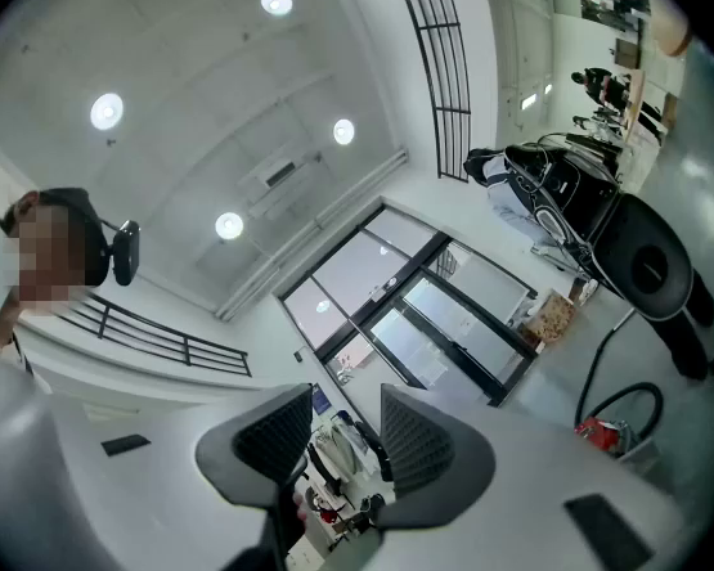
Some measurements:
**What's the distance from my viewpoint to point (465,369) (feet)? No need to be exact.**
9 feet

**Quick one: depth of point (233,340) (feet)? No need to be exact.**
12 feet

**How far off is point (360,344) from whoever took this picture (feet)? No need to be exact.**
11 feet

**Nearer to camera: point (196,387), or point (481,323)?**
Point (196,387)

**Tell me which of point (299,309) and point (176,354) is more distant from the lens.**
Point (299,309)

